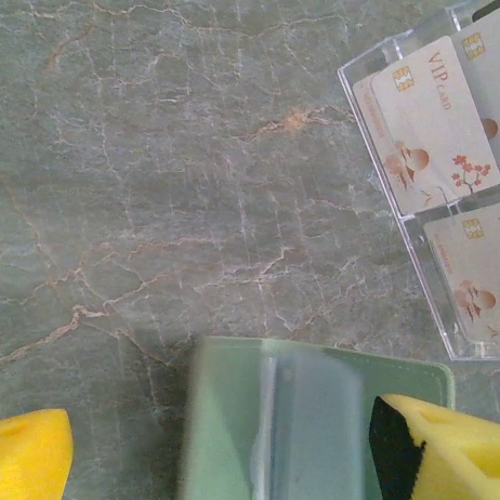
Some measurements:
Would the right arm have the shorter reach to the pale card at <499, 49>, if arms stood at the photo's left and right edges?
yes

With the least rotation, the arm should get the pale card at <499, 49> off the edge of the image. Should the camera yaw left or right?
left

